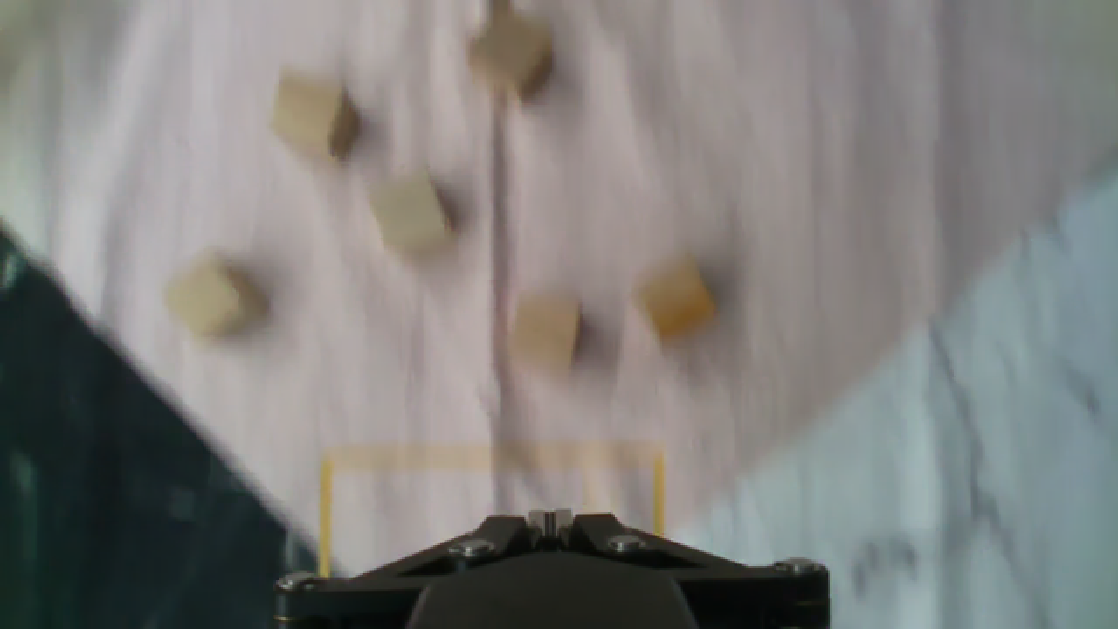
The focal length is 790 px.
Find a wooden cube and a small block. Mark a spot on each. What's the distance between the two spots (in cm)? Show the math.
Wooden cube: pixel (215, 299), depth ≈ 36.9 cm
Small block: pixel (409, 212), depth ≈ 37.2 cm
Gap across the image ≈ 9.9 cm
Depth gap = 37.2 - 36.9 = 0.3 cm
Total distance = √(gap across the image² + depth gap²) = √(9.9² + 0.3²) = 9.9 cm
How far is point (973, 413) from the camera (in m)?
0.396
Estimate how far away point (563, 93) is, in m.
0.400
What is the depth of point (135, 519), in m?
0.395
